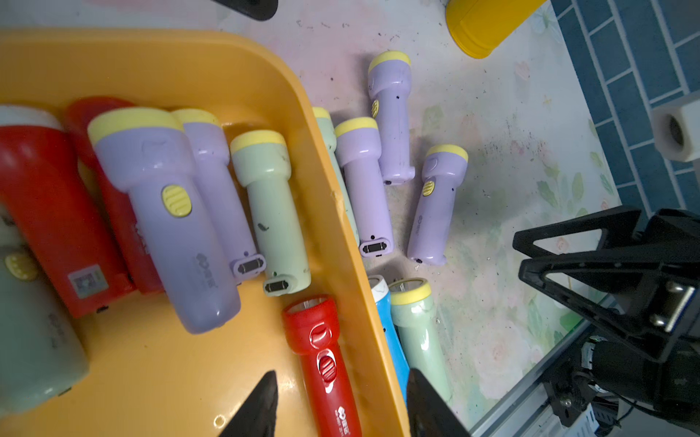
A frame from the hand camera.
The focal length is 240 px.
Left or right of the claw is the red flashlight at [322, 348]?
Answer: left
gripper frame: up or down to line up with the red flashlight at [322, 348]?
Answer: down
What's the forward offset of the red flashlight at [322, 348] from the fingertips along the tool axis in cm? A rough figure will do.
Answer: around 7 cm
